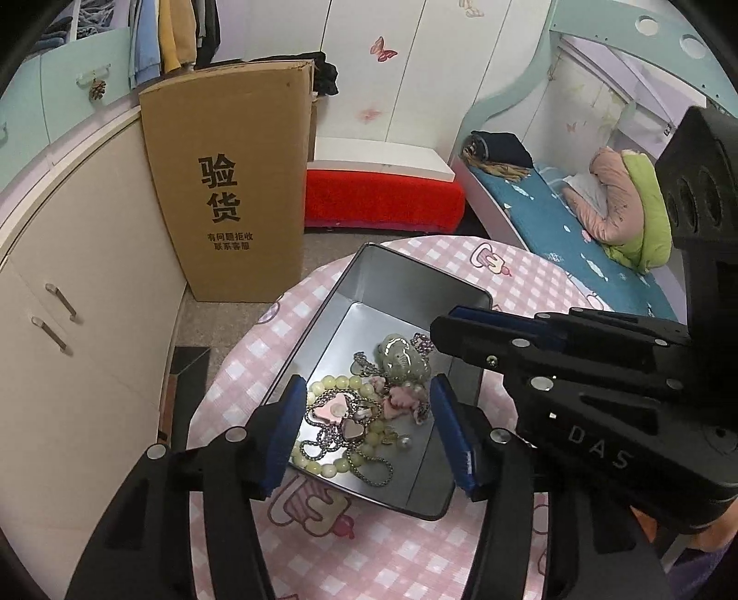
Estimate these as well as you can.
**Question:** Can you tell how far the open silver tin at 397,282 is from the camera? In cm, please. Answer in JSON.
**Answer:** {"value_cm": 20.3}

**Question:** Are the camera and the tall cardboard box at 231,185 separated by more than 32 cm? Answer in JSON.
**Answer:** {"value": true}

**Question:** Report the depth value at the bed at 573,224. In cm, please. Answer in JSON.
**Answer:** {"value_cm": 110.4}

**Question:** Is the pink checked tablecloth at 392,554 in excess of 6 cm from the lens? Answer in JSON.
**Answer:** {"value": true}

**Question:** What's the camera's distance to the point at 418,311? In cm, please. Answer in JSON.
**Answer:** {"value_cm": 21.7}

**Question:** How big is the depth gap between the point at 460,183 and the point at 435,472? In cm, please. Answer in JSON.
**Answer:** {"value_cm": 118.2}

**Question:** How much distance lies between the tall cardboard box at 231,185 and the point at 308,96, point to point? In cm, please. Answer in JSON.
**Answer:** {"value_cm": 32.0}

